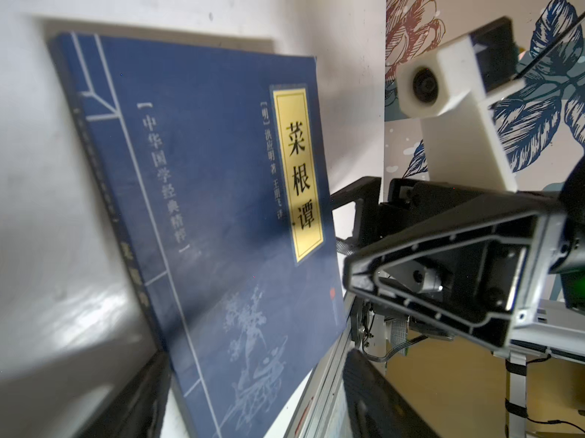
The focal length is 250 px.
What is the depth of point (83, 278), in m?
0.077
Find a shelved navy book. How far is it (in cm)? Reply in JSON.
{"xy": [199, 123], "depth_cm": 9.6}
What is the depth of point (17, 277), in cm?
6.4
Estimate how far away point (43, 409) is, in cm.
7.0
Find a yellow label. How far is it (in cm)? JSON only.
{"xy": [289, 99], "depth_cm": 13.6}
